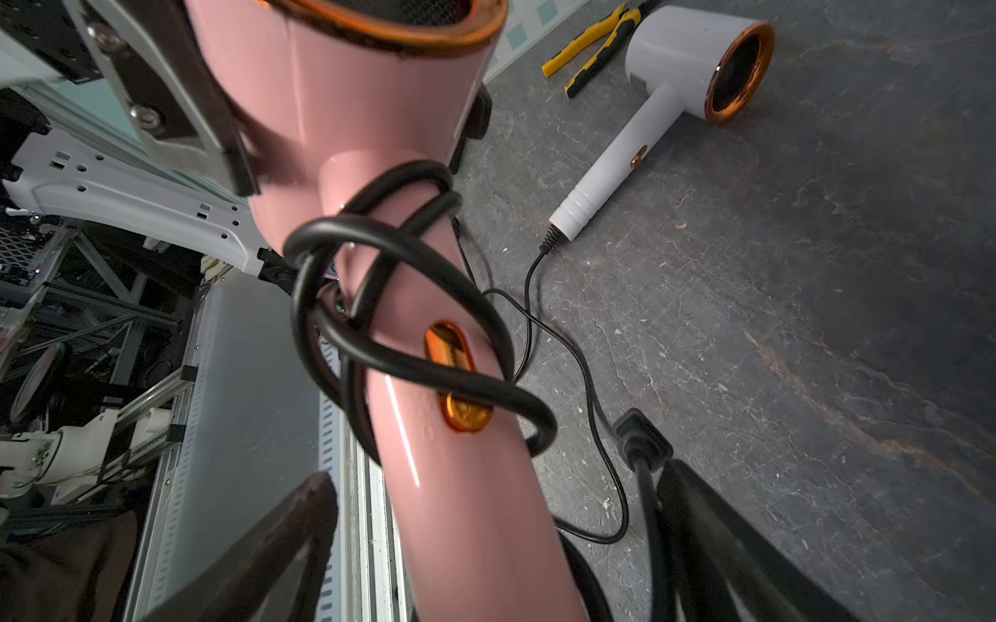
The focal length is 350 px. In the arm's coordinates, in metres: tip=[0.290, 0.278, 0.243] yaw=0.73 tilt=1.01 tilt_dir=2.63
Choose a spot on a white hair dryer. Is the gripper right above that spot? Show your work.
White hair dryer: pixel (696, 55)
Where the gripper would land: (492, 499)
Gap right in the image ≈ 0.126 m
Gap up in the image ≈ 0.322 m
Image right, in the arm's axes = (cos(yaw), sin(yaw)) = (cos(0.73), sin(0.73)) = (0.745, 0.667)
Image up, in the arm's axes = (-sin(yaw), cos(yaw)) = (-0.667, 0.745)
Move = gap right × image right + gap up × image up = 0.126 × (0.745, 0.667) + 0.322 × (-0.667, 0.745) = (-0.121, 0.324) m
New position = tip + move = (0.290, 0.278) + (-0.121, 0.324) = (0.169, 0.602) m
Distance to move = √((-0.121)² + 0.324²) = 0.346 m
Lined up (within 0.02 m)? 0.346 ≥ 0.02, so no
